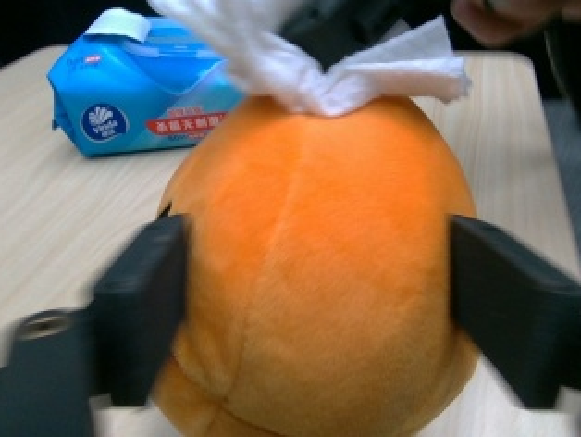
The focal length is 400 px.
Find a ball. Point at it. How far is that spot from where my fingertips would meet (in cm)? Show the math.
Where the fingertips would meet: at (315, 241), depth ≈ 11.4 cm
Ball: at (324, 223), depth ≈ 8.0 cm
Forward = object depth - fingertip depth = 8.0 - 11.4 = -3.4 cm
Right of the fingertips ≈ -0.1 cm
Down from the fingertips ≈ -0.6 cm
Straight-line distance = sqrt(forward^2 + right^2 + down^2) = sqrt((-3.4)^2 + (-0.1)^2 + (-0.6)^2) = 3.5 cm
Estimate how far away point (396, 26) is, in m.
0.11
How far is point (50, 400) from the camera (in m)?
0.05
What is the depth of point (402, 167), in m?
0.09
